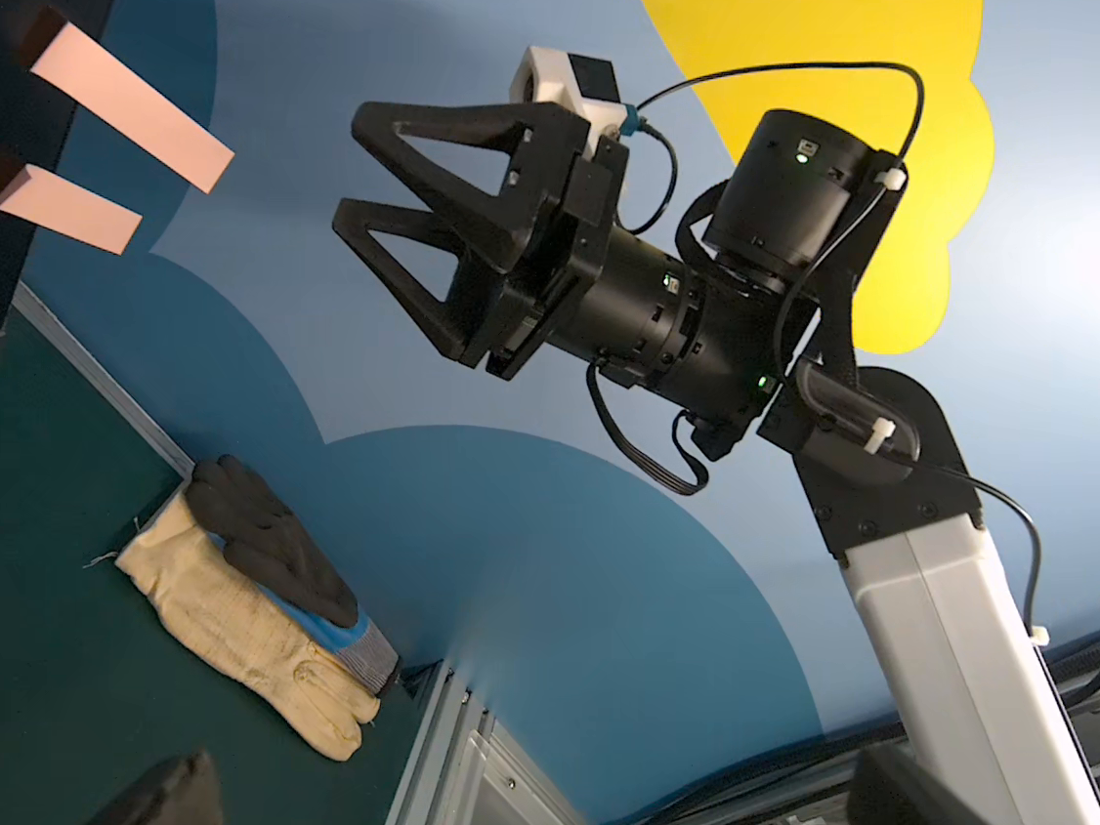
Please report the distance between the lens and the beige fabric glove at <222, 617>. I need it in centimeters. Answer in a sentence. From where the picture was taken, the beige fabric glove at <222, 617> is about 51.3 cm away.
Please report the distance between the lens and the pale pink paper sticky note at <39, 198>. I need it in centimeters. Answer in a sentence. From where the picture was taken, the pale pink paper sticky note at <39, 198> is about 23.4 cm away.
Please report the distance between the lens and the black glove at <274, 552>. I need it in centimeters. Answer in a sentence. From where the picture was taken, the black glove at <274, 552> is about 55.6 cm away.
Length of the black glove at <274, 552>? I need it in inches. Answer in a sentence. Measured end to end, the black glove at <274, 552> is approximately 6.7 in.
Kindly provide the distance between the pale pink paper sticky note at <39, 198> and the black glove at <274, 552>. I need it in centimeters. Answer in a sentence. From the pale pink paper sticky note at <39, 198> to the black glove at <274, 552> it is 37.8 cm.
